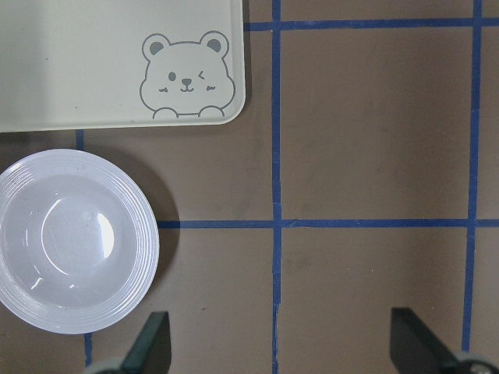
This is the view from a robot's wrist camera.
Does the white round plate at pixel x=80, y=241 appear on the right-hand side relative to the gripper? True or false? False.
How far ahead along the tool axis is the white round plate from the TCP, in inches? Approx. 11.5 inches.
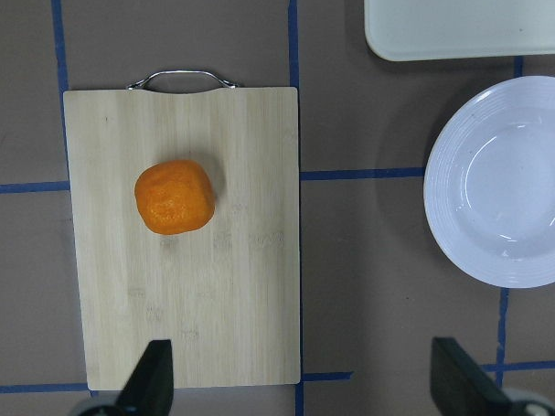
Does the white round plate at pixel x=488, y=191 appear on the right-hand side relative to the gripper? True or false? True.
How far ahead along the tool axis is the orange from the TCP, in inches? Approx. 9.4 inches.
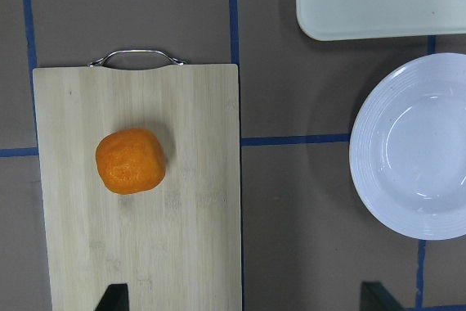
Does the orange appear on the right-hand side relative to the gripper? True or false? False.
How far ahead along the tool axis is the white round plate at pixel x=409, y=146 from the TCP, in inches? Approx. 12.3 inches.
